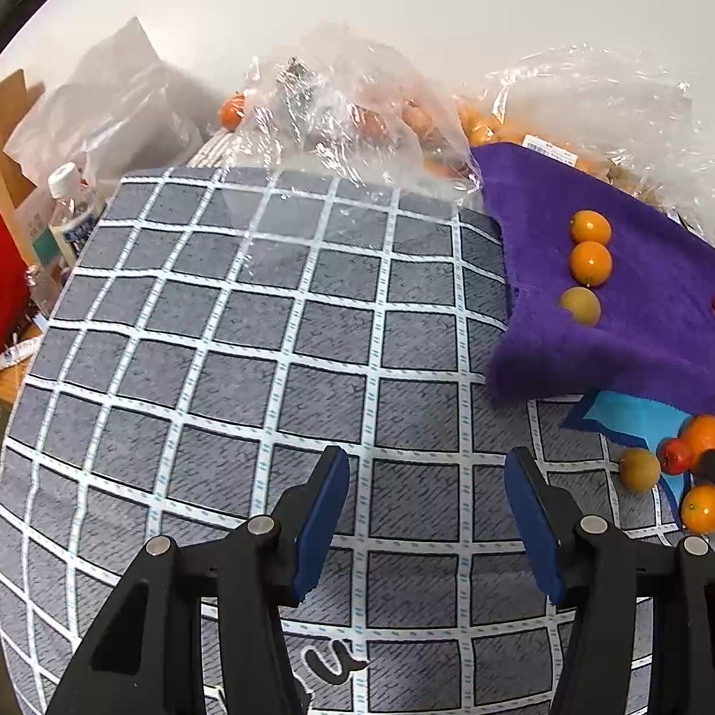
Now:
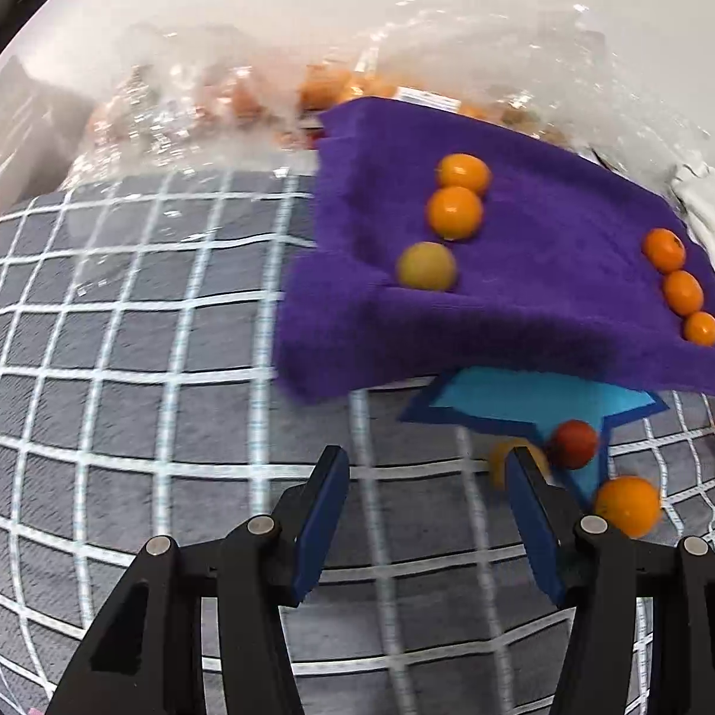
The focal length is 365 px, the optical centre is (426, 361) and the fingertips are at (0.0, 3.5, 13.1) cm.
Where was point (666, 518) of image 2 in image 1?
out of view
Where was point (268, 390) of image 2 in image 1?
[471, 392]
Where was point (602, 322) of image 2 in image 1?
[687, 365]
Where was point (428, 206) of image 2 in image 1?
[572, 256]
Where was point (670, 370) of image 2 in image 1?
out of view
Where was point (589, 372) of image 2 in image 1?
[679, 404]
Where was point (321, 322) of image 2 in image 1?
[532, 345]
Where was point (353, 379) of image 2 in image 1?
[538, 391]
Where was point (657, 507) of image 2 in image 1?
out of view
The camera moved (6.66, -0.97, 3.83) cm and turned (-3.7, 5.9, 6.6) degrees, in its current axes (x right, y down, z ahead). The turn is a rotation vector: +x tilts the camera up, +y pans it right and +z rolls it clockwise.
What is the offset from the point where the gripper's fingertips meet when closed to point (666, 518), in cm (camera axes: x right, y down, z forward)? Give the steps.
Same point in image 1: out of view, so can't triangulate
Depth ≈ 16.2 cm
Right of the camera ≈ 13.8 cm
Down from the camera ≈ 9.0 cm
From the fingertips = (right, down, depth) - fingertips = (13.8, 9.0, 16.2) - (0.0, 3.5, 13.1) = (13.8, 5.5, 3.1) cm
Would the fingertips close on that exact spot? no
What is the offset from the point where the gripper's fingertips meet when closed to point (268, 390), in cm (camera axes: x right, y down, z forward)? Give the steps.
Same point in image 1: (471, 392)
Lens distortion: small
Corrected for the turn = (471, 392) rotated by (3.7, -5.9, -6.6) degrees = (435, 365)
Shift in x = 435 - 268 = 167 px
Pixels from centre = 435 - 426 = 9 px
Depth = (focal length * move right - pixels from centre * move ahead) / shift = (365 * 6.66 - 9 * 3.83) / 167 = (2430.9 - 34.47) / 167 = 2396.43 / 167 = 14.3 cm
Right of the camera ≈ -6.7 cm
Down from the camera ≈ 1.2 cm
From the fingertips = (right, down, depth) - fingertips = (-6.7, 1.2, 14.3) - (0.0, 3.5, 13.1) = (-6.7, -2.3, 1.2) cm
Would the fingertips close on that exact spot? no
